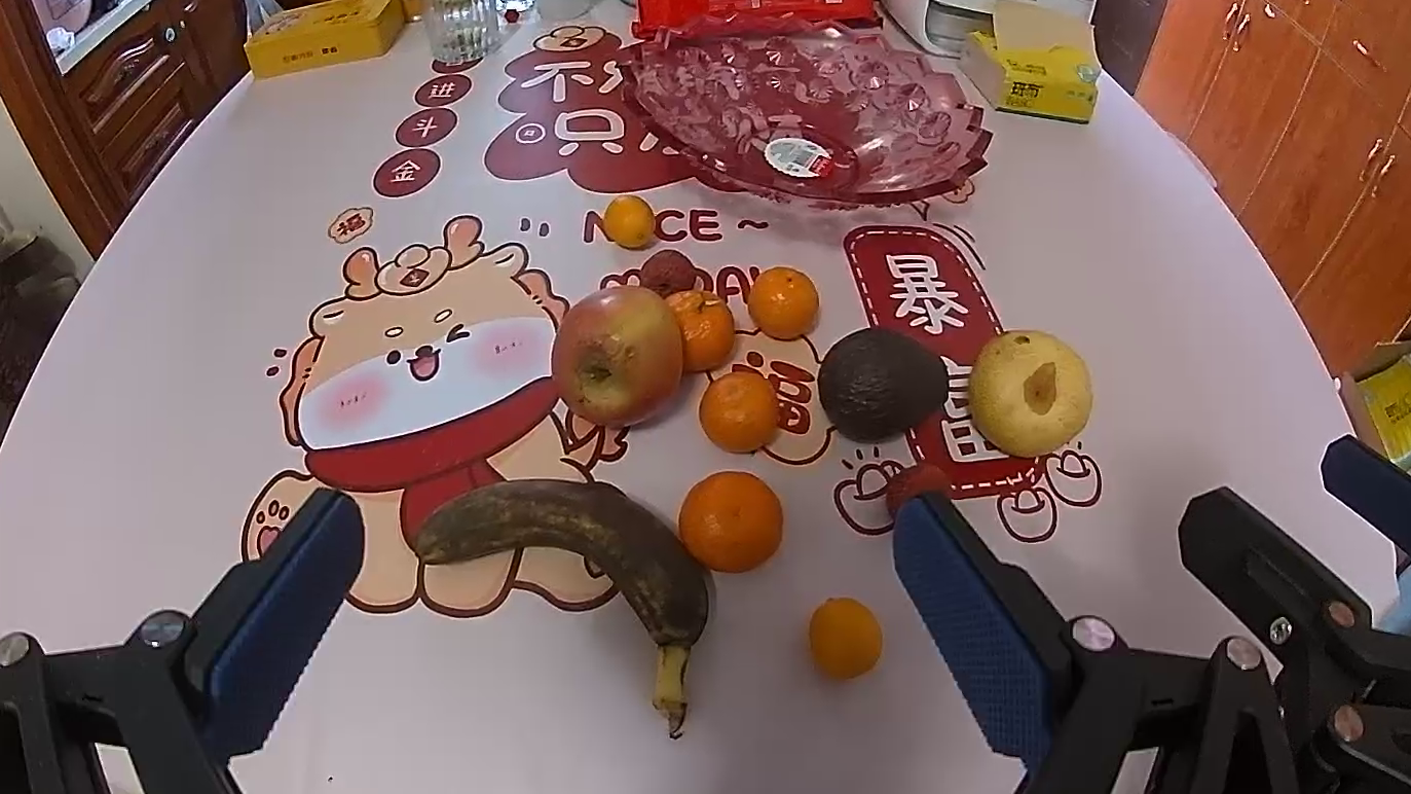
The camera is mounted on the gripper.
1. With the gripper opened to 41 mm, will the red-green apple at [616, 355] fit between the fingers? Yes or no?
no
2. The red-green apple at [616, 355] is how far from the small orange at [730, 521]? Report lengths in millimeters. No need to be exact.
88 mm
